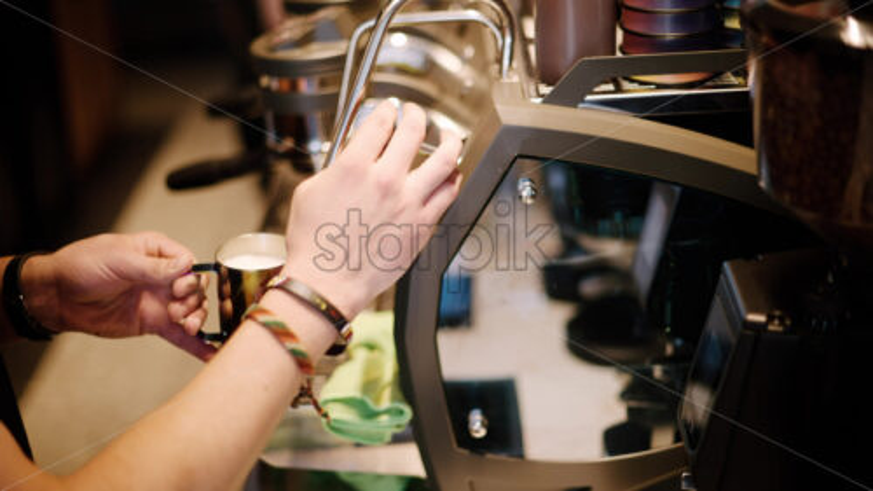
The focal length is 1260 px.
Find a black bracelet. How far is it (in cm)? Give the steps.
Position in the image: (318, 306)
Edge pixels: (278, 275), (350, 339)
Apparent span = sqrt((350 - 278)^2 + (339 - 275)^2) = 96 px
Real span: about 6.6 cm
Depth = focal length * real span / apparent span = 1260 * 6.6 / 96 = 86.6 cm
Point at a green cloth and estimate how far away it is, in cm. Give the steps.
Position in the image: (367, 385)
Edge pixels: (360, 442), (376, 313)
Apparent span = sqrt((376 - 360)^2 + (442 - 313)^2) = 130 px
Real span: about 11.6 cm
Depth = focal length * real span / apparent span = 1260 * 11.6 / 130 = 112.4 cm
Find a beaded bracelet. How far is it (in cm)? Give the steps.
Position in the image: (292, 350)
Edge pixels: (259, 304), (329, 420)
Apparent span = sqrt((329 - 259)^2 + (420 - 304)^2) = 135 px
Real span: about 9.2 cm
Depth = focal length * real span / apparent span = 1260 * 9.2 / 135 = 85.9 cm
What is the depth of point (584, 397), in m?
1.035
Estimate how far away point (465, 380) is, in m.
1.003
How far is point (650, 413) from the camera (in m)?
1.017
